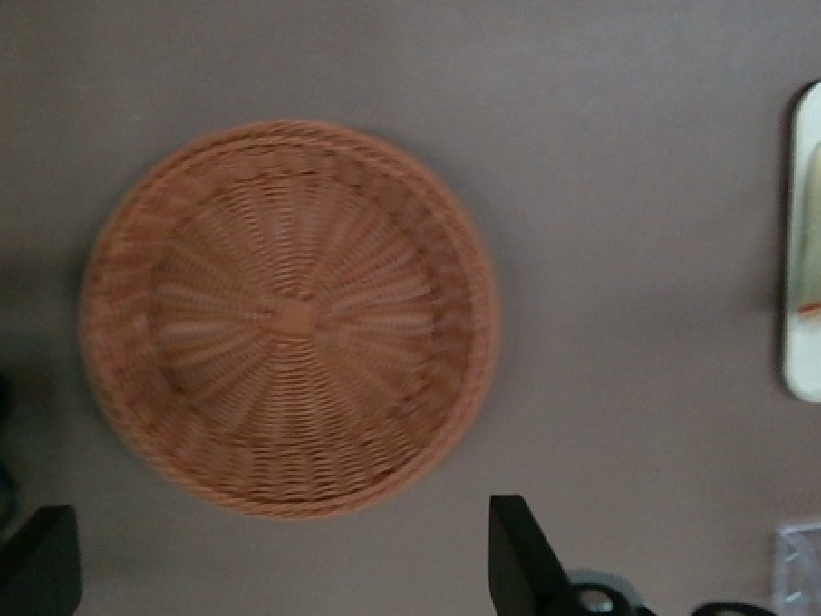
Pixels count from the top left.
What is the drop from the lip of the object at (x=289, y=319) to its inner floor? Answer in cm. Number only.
5

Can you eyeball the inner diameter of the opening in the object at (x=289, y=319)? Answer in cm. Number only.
27

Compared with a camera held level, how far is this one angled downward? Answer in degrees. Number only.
74

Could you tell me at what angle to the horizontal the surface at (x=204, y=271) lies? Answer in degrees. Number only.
1

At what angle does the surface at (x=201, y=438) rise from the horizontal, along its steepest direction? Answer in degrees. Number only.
53

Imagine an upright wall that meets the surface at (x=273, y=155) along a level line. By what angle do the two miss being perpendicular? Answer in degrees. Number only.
60

